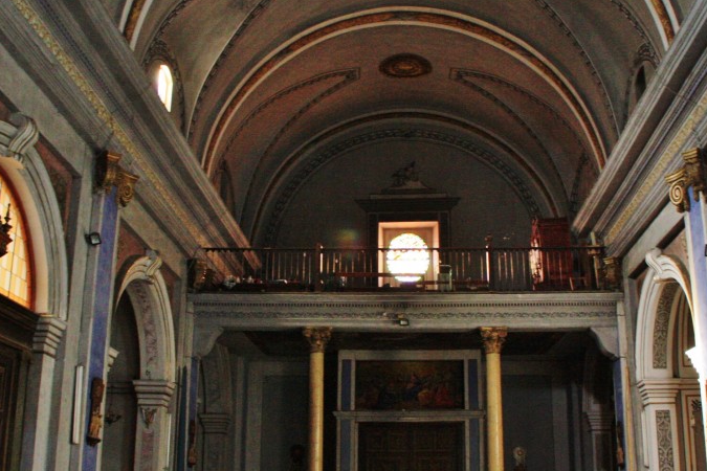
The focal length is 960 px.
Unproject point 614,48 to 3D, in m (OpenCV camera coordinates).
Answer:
(3.82, -2.74, 14.10)

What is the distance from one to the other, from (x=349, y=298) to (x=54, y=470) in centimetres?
659

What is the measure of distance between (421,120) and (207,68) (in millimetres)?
7009

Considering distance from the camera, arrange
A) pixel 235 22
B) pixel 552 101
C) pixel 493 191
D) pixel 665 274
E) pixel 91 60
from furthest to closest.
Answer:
pixel 493 191
pixel 552 101
pixel 235 22
pixel 665 274
pixel 91 60

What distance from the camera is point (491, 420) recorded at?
1592 cm

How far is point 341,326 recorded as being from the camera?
1562cm

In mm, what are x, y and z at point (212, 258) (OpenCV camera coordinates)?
(-2469, 394, 16844)

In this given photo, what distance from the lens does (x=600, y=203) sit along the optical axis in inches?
601

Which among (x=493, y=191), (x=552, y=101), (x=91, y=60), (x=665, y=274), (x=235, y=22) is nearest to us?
(x=91, y=60)

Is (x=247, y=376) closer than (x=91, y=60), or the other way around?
(x=91, y=60)

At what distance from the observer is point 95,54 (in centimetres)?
1062

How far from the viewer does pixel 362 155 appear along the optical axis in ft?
70.0

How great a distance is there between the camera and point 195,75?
48.8 feet

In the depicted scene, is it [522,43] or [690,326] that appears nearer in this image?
[690,326]

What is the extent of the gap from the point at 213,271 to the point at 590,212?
6336 millimetres

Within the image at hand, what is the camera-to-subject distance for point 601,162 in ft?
53.1

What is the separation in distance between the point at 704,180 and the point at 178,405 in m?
8.21

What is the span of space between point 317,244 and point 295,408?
3.53 meters

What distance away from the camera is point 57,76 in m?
9.85

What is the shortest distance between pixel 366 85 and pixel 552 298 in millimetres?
6480

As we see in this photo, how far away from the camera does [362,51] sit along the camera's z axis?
18118 millimetres

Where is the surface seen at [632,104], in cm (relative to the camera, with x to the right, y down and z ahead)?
(405, -191, 1399)

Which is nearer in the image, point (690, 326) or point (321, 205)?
point (690, 326)
